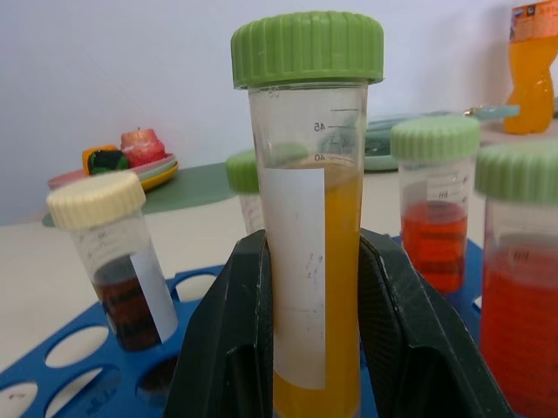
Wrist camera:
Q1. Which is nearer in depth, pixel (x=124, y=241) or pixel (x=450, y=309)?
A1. Pixel (x=450, y=309)

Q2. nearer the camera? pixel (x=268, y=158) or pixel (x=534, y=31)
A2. Pixel (x=268, y=158)

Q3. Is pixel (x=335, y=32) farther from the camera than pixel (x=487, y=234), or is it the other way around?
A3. Pixel (x=487, y=234)

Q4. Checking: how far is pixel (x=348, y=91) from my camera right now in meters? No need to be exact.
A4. Around 0.07 m

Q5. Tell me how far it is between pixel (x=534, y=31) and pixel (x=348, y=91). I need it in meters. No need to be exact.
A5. Around 0.57 m

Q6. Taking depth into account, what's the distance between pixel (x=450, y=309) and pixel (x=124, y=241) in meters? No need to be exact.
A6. Around 0.13 m

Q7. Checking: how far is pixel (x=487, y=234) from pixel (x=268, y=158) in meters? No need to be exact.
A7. Around 0.07 m

